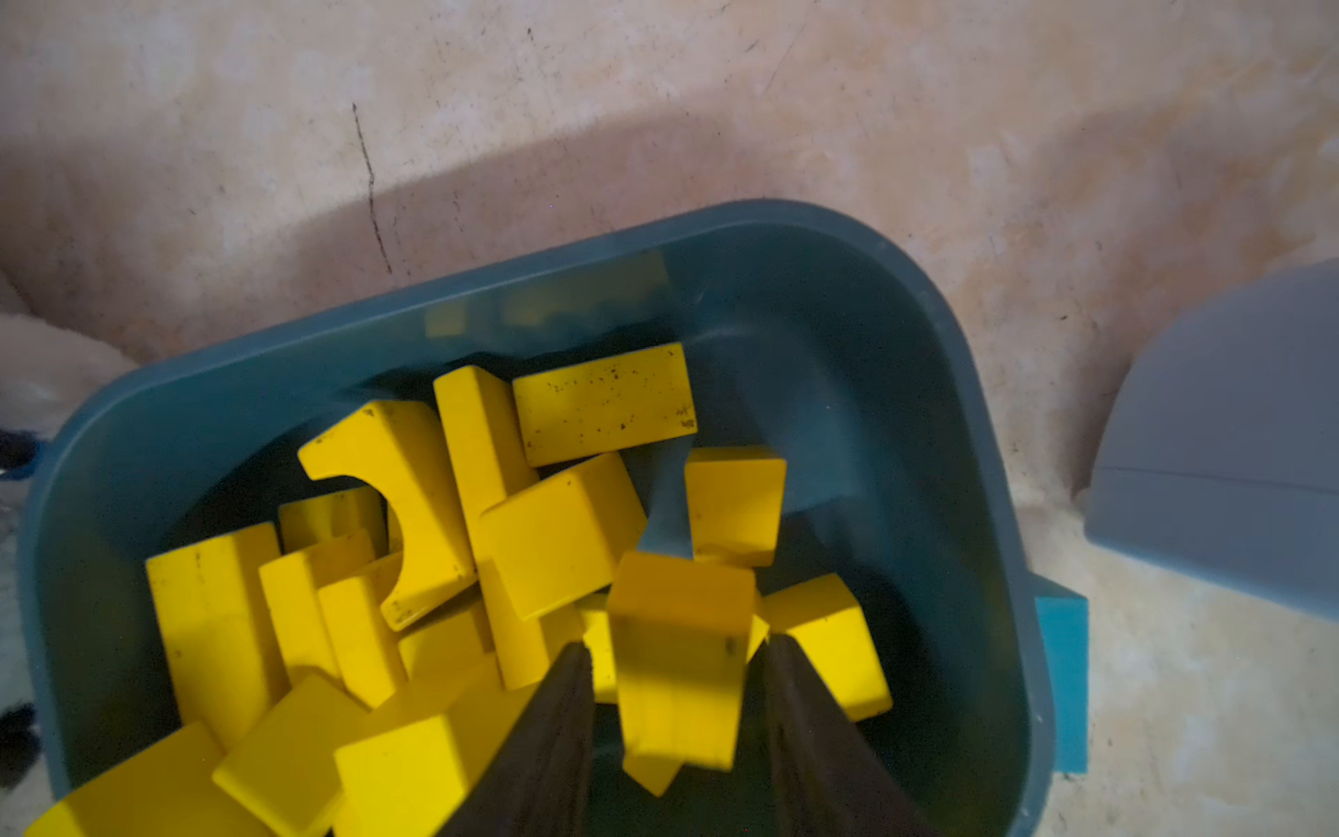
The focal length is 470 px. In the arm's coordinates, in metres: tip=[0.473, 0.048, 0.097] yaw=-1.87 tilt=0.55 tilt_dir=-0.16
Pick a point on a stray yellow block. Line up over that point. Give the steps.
Stray yellow block: at (616, 402)
Spot straight below the gripper: (677, 679)
Error right in the image ≈ -0.027 m
Error up in the image ≈ 0.059 m
Image right, in the arm's axes = (cos(yaw), sin(yaw)) = (cos(-1.87), sin(-1.87)) = (-0.295, -0.956)
Image up, in the arm's axes = (-sin(yaw), cos(yaw)) = (0.956, -0.295)
Move = error right × image right + error up × image up = -0.027 × (-0.295, -0.956) + 0.059 × (0.956, -0.295) = (0.064, 0.008) m
Goal = tip + move = (0.473, 0.048) + (0.064, 0.008) = (0.537, 0.056) m
Distance to move = √(0.064² + 0.008²) = 0.064 m
Already lined up (within 0.02 m)? 0.064 ≥ 0.02, so no
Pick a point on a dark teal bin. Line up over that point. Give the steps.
Dark teal bin: at (816, 326)
Spot straight below the gripper: (677, 679)
Error right in the image ≈ 0.042 m
Error up in the image ≈ 0.084 m
Image right, in the arm's axes = (cos(yaw), sin(yaw)) = (cos(-1.87), sin(-1.87)) = (-0.295, -0.956)
Image up, in the arm's axes = (-sin(yaw), cos(yaw)) = (0.956, -0.295)
Move = error right × image right + error up × image up = 0.042 × (-0.295, -0.956) + 0.084 × (0.956, -0.295) = (0.068, -0.065) m
Goal = tip + move = (0.473, 0.048) + (0.068, -0.065) = (0.541, -0.017) m
Distance to move = √(0.068² + (-0.065)²) = 0.094 m
Already lined up (within 0.02 m)? 0.094 ≥ 0.02, so no
